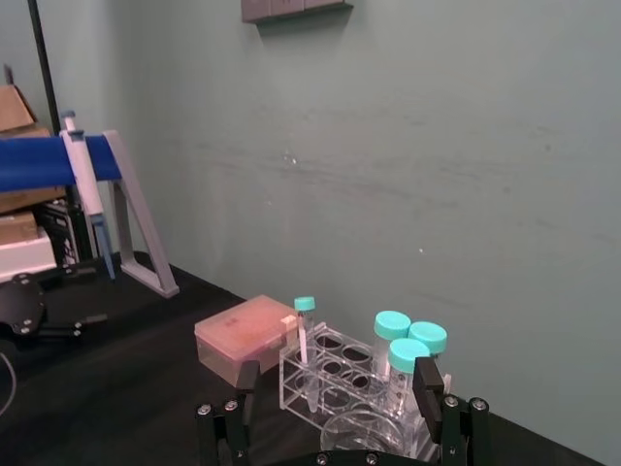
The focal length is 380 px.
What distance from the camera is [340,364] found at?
446mm

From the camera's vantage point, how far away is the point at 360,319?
33.69 inches

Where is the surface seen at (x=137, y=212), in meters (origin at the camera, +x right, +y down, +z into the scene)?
(-0.275, -0.034, 0.607)

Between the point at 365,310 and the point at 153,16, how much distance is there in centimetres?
97.8

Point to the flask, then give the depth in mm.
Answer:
(364,431), 371 mm

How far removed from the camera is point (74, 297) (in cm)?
64.8

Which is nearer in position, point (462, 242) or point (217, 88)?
point (462, 242)

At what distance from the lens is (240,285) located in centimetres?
110.8

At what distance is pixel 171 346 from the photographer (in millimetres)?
526

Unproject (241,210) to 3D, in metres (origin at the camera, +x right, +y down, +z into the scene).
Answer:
(-0.183, -0.062, 1.023)

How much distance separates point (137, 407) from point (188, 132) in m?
0.832

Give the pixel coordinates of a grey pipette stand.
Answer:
[137,223]

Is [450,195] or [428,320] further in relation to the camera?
[428,320]

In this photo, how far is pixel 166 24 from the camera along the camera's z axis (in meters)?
1.031

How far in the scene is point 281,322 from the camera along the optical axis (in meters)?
0.489

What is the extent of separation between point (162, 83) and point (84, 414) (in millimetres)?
957

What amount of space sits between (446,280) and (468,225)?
0.112 meters

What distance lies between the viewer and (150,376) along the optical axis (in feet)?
1.537

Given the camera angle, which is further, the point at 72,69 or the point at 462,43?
the point at 72,69
